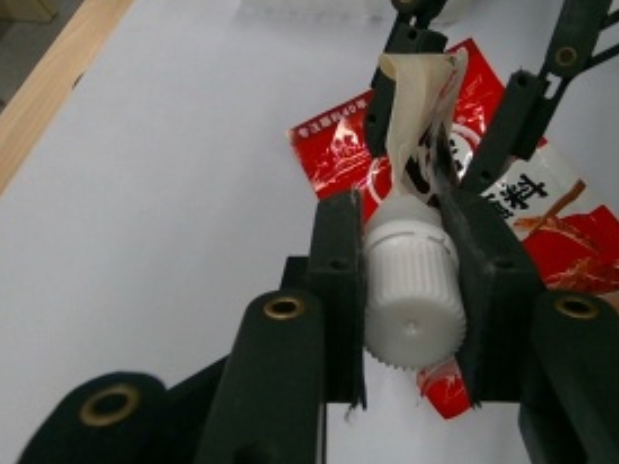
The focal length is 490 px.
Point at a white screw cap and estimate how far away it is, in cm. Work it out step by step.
Position in the image: (413, 307)
Edges: (370, 281), (455, 281)
Apparent size = 455 − 370 = 85 px
Actual size ≈ 1.5 cm
Depth = focal length × actual size ÷ apparent size = 490 × 1.5 ÷ 85 = 8.6 cm
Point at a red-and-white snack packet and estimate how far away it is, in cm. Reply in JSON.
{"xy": [593, 260], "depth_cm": 26.8}
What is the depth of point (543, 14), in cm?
39.2
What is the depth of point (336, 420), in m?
0.276
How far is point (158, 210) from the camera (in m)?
0.364
